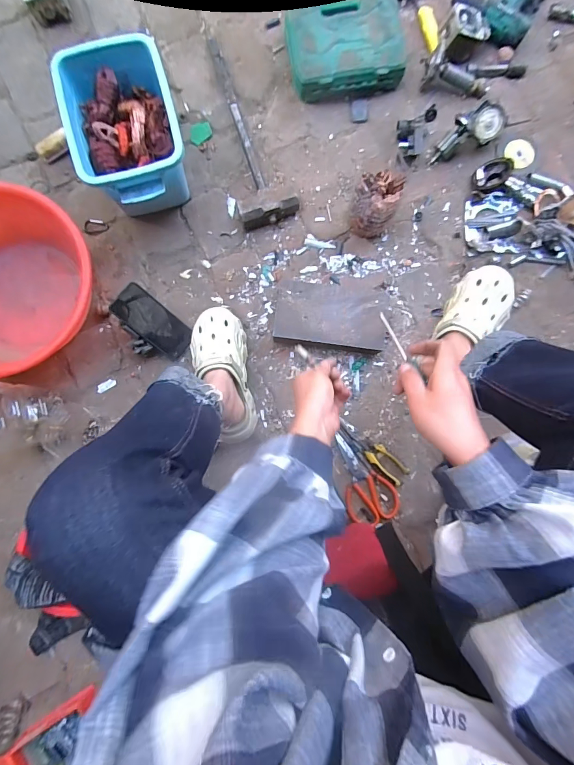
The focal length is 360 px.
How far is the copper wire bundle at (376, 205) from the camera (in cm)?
73.3
